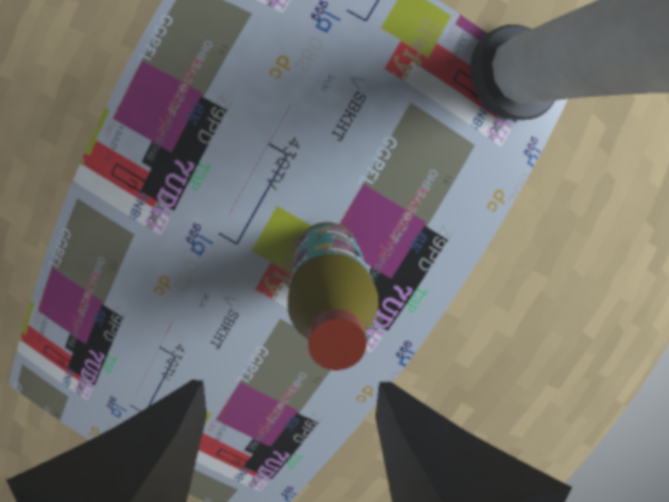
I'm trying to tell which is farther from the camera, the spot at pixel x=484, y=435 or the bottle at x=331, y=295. My answer is the spot at pixel x=484, y=435.
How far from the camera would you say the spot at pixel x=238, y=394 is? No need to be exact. Roughly 43 cm.
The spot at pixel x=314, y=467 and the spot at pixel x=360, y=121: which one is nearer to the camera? The spot at pixel x=360, y=121 is nearer the lens.
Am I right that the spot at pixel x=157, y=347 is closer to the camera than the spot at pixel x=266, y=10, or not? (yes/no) No
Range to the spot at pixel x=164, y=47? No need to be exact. About 34 cm.
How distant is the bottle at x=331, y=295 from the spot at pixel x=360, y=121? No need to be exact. ~19 cm
